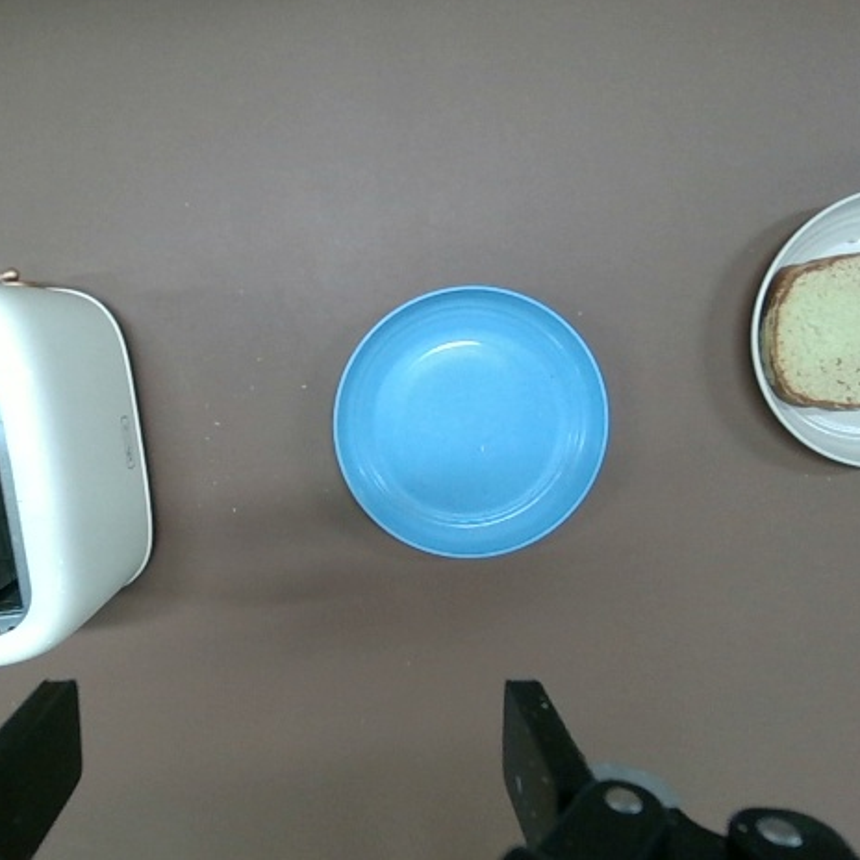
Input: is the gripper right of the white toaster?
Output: Yes
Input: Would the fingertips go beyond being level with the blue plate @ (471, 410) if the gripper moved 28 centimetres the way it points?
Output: No
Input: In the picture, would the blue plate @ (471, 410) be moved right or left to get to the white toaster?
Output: left
